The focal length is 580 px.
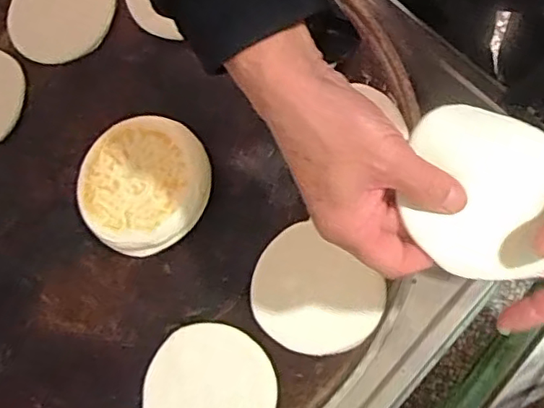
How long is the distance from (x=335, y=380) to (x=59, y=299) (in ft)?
0.890

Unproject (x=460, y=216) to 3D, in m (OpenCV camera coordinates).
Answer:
(0.115, 0.008, 0.342)

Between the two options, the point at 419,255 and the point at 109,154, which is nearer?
the point at 419,255

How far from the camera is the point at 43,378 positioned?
596 millimetres

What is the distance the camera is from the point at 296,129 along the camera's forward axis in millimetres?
317

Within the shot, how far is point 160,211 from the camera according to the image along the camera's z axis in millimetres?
550

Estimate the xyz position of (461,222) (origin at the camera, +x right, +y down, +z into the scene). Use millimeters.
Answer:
(116, 12, 342)

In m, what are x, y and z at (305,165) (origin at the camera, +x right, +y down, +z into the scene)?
(0.020, -0.022, 0.319)

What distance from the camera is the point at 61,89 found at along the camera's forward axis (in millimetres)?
641

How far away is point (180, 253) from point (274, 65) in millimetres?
311

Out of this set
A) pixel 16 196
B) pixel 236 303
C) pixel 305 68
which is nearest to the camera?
pixel 305 68

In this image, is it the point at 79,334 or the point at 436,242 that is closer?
the point at 436,242

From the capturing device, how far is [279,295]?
54.7 centimetres

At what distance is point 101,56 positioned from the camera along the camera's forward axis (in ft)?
2.081

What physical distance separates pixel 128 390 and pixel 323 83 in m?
0.377

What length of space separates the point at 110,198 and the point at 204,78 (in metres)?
0.144

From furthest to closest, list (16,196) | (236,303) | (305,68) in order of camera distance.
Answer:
1. (16,196)
2. (236,303)
3. (305,68)

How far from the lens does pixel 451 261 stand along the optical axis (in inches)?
13.50

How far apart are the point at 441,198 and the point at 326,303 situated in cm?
23.2

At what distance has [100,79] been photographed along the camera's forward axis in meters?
0.632

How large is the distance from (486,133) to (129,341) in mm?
388

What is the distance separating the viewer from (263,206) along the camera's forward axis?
0.577 metres
